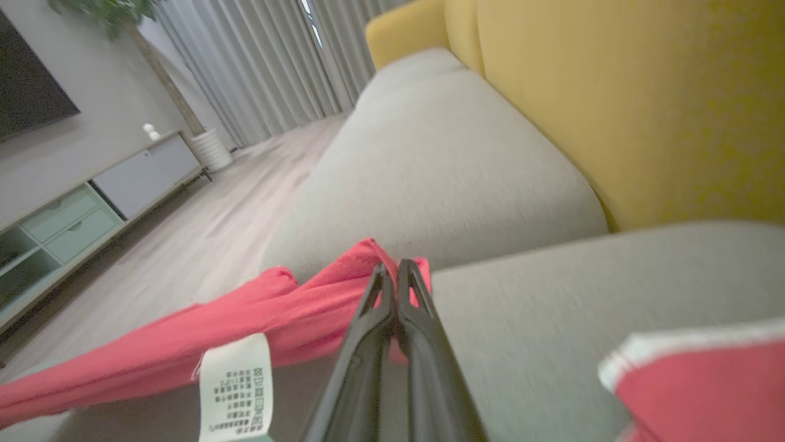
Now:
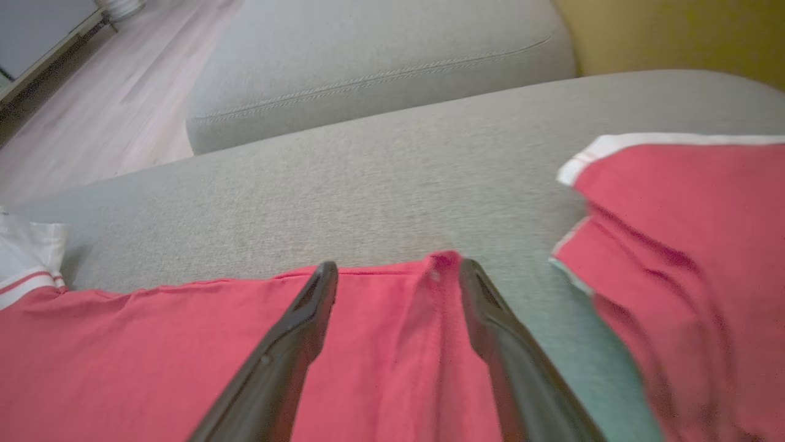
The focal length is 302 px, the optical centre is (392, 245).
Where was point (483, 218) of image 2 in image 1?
[530, 409]
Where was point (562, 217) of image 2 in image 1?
[611, 412]
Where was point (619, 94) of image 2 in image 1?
[649, 261]
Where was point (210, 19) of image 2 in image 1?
[284, 171]
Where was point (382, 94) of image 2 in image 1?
[425, 251]
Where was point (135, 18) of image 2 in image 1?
[226, 170]
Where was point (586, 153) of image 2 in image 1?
[623, 356]
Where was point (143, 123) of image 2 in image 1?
[221, 255]
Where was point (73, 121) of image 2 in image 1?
[165, 253]
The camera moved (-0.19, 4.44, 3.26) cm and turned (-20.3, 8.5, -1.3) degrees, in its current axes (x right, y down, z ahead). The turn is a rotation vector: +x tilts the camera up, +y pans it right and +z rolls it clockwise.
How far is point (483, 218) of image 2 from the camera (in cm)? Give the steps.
Match in image 1: (530, 409)
Lens distortion: small
Without the rotation = (530, 409) rotated by (20.3, -8.5, 1.3) degrees = (465, 286)
Shift in y = 286 - 218 = 68 px
Pixels from centre = 286 - 245 = 41 px
Depth = (focal length * move down - pixels from centre * move ahead) / shift = (302 * 4.44 - 41 * 3.26) / 68 = (1340.88 - 133.66) / 68 = 1207.22 / 68 = 17.8 cm
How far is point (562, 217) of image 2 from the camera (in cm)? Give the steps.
Match in image 1: (611, 412)
Lens distortion: small
Without the rotation = (611, 412) rotated by (20.3, -8.5, 1.3) degrees = (528, 287)
Shift in y = 287 - 217 = 70 px
Pixels from centre = 287 - 245 = 42 px
Depth = (focal length * move down - pixels from centre * move ahead) / shift = (302 * 4.44 - 42 * 3.26) / 70 = (1340.88 - 136.92) / 70 = 1203.96 / 70 = 17.2 cm
